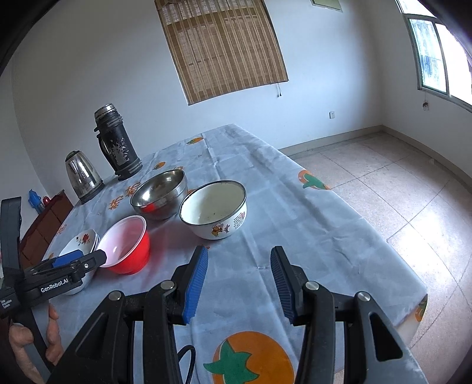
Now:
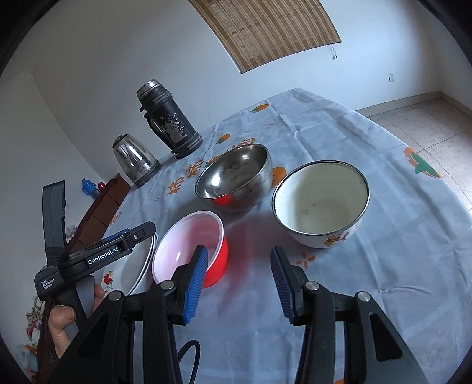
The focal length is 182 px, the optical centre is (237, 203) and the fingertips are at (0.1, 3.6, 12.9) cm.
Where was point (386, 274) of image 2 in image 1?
[263, 256]
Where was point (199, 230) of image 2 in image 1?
[131, 230]
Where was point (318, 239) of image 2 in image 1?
[205, 229]
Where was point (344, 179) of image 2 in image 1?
[234, 193]
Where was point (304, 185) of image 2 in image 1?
[207, 198]
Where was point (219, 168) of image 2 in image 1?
[149, 187]
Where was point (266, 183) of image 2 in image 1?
[181, 197]
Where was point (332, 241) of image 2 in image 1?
[217, 232]
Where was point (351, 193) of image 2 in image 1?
[236, 202]
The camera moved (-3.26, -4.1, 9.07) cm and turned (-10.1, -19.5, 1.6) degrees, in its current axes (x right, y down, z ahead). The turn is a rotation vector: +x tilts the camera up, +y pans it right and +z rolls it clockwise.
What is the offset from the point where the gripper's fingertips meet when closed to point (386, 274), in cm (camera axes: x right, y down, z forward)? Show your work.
Same point in image 1: (263, 256)
Lens distortion: too large to triangulate
Depth ≈ 12.0 cm
Right of the camera ≈ 14.3 cm
Down from the camera ≈ 6.9 cm
From the fingertips = (right, down, depth) − fingertips = (14.3, 6.9, 12.0) − (0.1, 3.6, 12.9) = (14.2, 3.3, -0.9) cm
If I closed now, would that point be between the fingertips? no
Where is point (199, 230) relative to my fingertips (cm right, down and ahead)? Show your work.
Same point in image 1: (131, 230)
Lens distortion: too large to triangulate
Depth ≈ 25.8 cm
Right of the camera = (x − centre x) × depth ÷ focal length = (199 − 237) × 25.8 ÷ 182 = -5.4 cm
Down from the camera = (y − centre y) × depth ÷ focal length = (230 − 203) × 25.8 ÷ 182 = 3.8 cm
From the fingertips = (right, down, depth) − fingertips = (-5.4, 3.8, 25.8) − (0.1, 3.6, 12.9) = (-5.5, 0.2, 12.9) cm
If I closed now, would that point be between the fingertips? no
